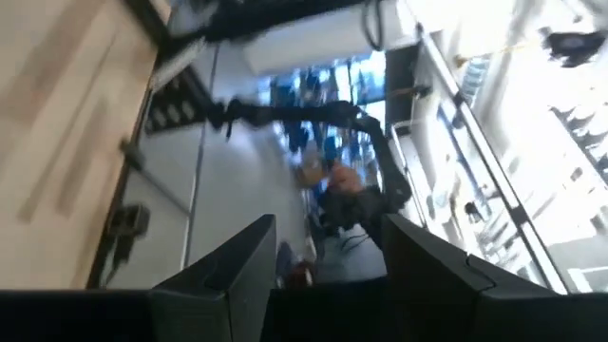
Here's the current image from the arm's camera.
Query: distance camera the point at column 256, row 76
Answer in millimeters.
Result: 4796 mm
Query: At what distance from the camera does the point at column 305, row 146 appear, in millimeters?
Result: 5553 mm
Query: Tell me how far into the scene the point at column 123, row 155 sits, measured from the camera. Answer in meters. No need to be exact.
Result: 0.51 m
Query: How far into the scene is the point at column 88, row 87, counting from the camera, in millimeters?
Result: 465 mm
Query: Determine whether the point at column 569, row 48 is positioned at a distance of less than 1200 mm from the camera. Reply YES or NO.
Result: NO
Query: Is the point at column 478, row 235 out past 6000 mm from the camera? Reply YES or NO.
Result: NO
